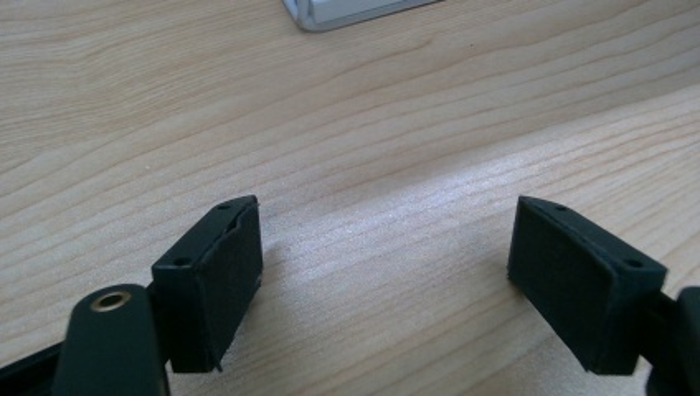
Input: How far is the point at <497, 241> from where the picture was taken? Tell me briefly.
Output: 0.110 m.
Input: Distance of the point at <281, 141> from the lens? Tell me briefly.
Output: About 0.129 m.
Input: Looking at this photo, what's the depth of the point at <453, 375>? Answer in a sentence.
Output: It's roughly 0.092 m from the lens.
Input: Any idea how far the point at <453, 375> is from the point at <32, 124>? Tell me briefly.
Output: approx 0.168 m
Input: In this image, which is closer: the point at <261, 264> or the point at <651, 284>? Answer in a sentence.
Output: The closer one is the point at <651, 284>.
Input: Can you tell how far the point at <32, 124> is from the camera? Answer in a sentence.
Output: It's roughly 0.133 m from the lens.
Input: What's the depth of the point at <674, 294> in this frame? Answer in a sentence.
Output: It's 0.095 m away.
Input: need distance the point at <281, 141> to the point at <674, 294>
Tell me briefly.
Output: Close to 0.125 m.
